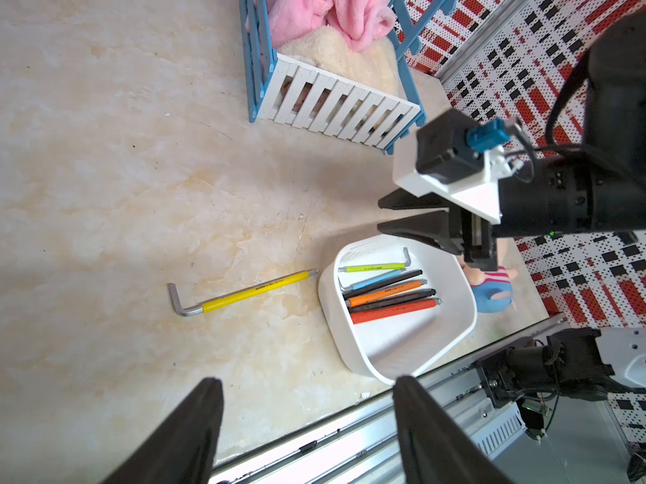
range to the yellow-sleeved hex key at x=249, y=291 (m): 0.319
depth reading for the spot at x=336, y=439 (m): 0.319
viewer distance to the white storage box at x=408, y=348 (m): 0.410
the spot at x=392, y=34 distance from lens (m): 0.556
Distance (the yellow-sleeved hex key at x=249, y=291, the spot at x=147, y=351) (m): 0.115
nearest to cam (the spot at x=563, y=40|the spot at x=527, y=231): spot at x=527, y=231
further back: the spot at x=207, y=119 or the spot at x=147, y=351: spot at x=207, y=119
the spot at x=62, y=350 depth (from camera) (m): 0.219
